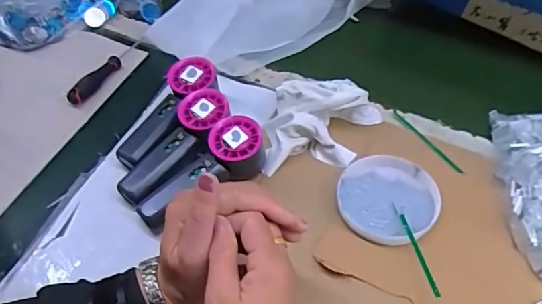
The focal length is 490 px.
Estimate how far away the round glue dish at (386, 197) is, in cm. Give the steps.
Edges: (336, 200), (441, 200)
Physical span ≈ 11.0 cm
Span in the image = 441 - 336 = 105 px
Distance = focal length × physical span / span in the image = 490 × 11.0 / 105 = 51.3 cm
